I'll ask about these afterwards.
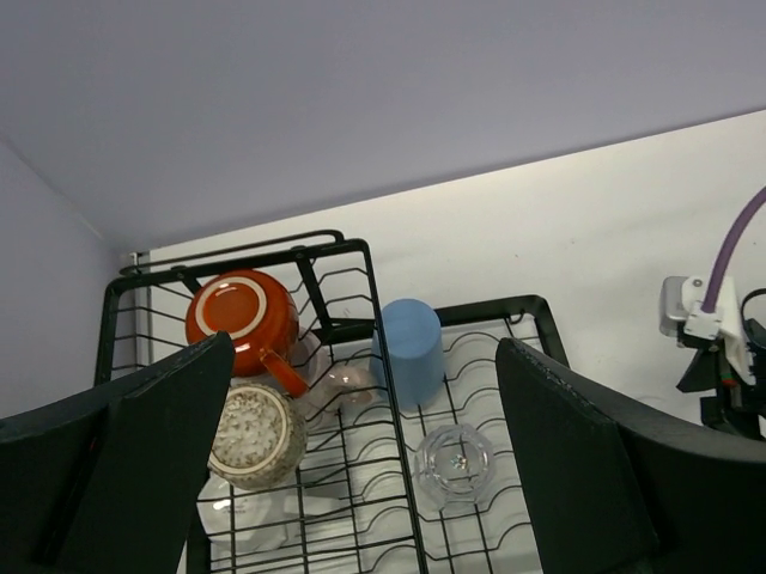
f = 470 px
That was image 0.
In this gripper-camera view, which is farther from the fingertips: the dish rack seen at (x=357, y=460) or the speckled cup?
the dish rack
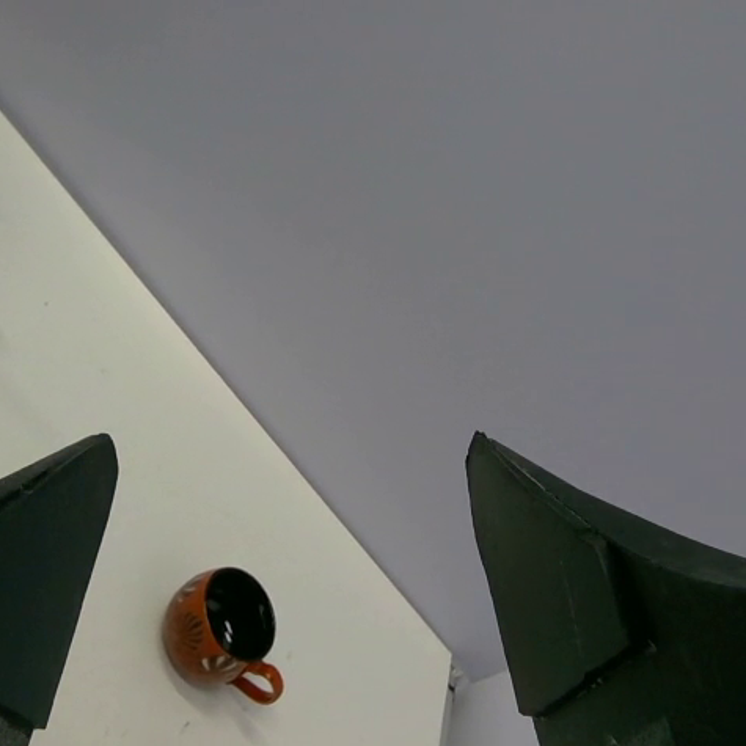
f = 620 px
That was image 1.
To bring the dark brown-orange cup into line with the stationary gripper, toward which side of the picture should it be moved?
right
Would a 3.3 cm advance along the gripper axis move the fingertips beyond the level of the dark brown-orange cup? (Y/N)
N
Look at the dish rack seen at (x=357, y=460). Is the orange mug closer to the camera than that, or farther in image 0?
closer
